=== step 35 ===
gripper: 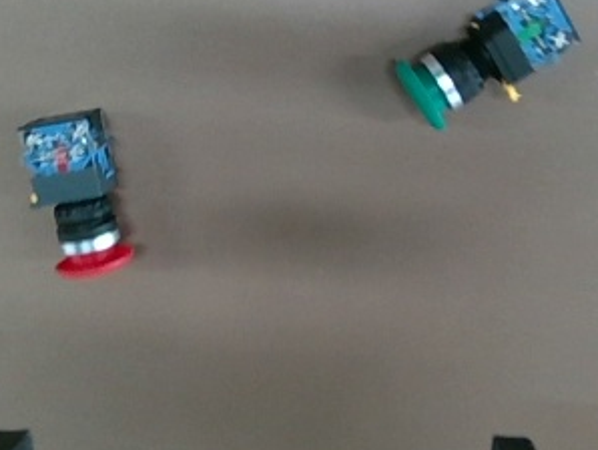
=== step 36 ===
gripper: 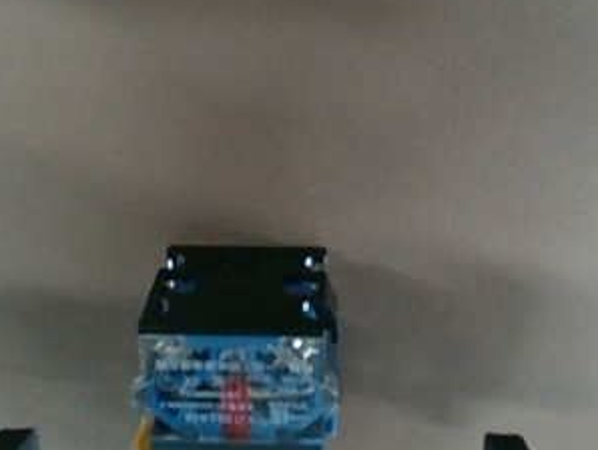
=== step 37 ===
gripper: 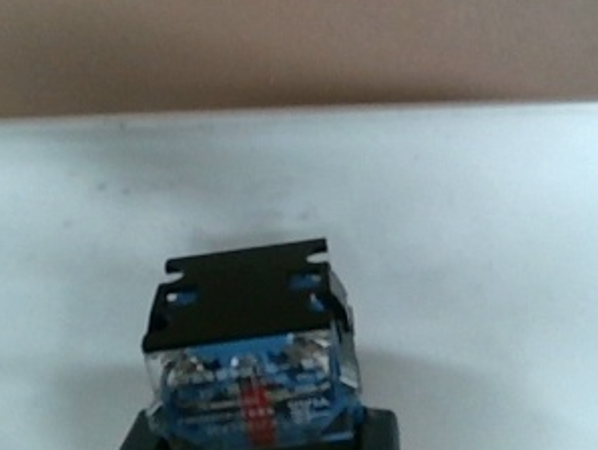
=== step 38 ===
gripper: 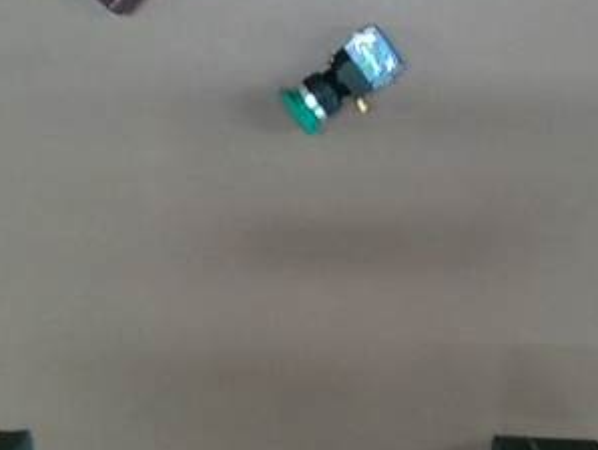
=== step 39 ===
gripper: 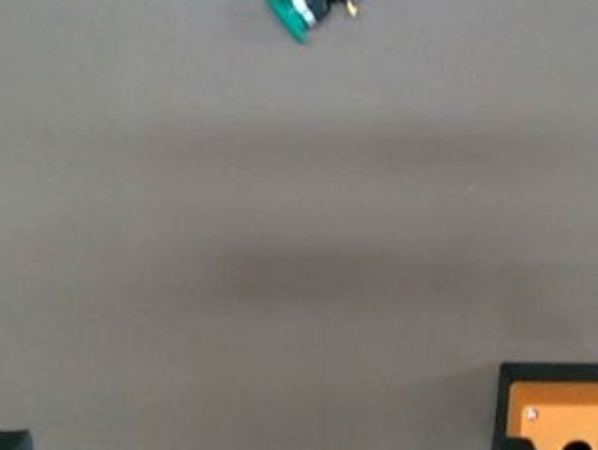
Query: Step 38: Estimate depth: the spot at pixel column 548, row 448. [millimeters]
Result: roughly 582 mm
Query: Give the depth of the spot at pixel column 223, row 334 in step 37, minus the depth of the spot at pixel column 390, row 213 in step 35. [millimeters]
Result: -269 mm
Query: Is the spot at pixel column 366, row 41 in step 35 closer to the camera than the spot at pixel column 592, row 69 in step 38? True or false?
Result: true
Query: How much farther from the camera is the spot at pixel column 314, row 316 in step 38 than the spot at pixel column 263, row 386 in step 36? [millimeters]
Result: 429 mm
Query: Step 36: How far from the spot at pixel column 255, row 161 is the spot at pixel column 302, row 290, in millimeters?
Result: roughly 26 mm
